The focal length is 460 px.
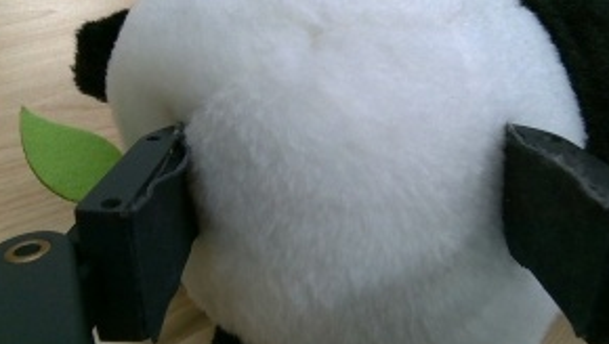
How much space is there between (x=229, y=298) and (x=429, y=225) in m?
0.04

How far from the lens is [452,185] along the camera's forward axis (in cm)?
8.4

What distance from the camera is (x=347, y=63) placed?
93 mm

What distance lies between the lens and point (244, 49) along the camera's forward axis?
98 millimetres

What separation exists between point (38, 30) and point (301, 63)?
0.17m

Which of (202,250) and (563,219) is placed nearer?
(563,219)

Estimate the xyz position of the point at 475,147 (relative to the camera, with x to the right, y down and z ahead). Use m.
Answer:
(0.032, -0.005, 0.085)

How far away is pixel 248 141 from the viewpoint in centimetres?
8.4

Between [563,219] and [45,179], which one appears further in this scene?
[45,179]

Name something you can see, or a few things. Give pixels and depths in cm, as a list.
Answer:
- green leaf (68,149): 17.0 cm

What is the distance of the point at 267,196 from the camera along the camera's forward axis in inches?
3.28

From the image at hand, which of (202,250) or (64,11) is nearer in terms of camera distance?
(202,250)

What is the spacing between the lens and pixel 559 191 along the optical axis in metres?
0.07

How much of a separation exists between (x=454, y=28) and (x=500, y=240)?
46mm

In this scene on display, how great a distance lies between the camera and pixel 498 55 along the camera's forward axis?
90 mm

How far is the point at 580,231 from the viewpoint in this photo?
6.8cm

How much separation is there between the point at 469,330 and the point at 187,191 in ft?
0.20

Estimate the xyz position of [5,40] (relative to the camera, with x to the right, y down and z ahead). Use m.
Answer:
(-0.130, -0.057, 0.193)
